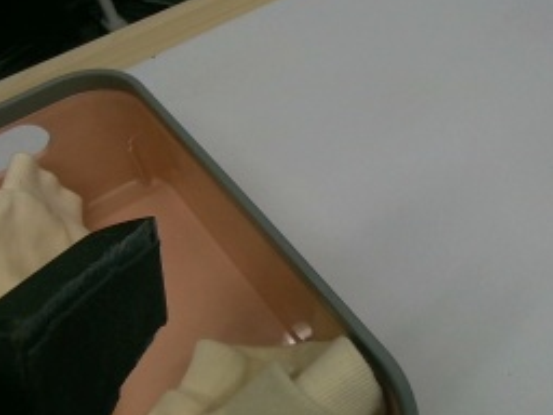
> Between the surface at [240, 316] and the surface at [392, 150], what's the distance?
15.8 cm
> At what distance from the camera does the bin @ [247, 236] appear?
23.1 cm
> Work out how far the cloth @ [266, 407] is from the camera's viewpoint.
15.4 cm
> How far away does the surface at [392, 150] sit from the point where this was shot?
33.1 cm
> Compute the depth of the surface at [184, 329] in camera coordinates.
27.2 cm
